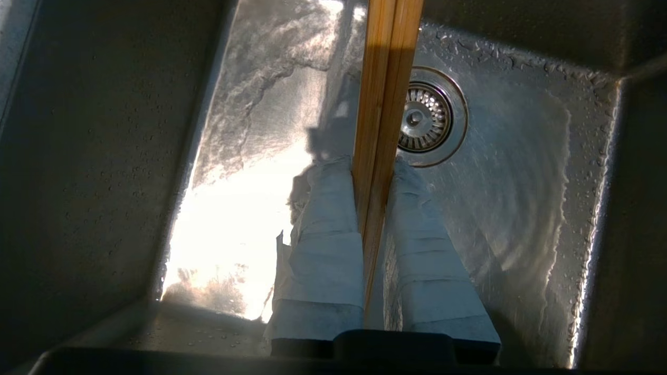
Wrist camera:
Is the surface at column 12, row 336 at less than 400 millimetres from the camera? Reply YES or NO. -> YES
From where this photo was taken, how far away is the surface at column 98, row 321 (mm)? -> 274 millimetres
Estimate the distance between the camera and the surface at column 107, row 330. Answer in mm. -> 286 millimetres
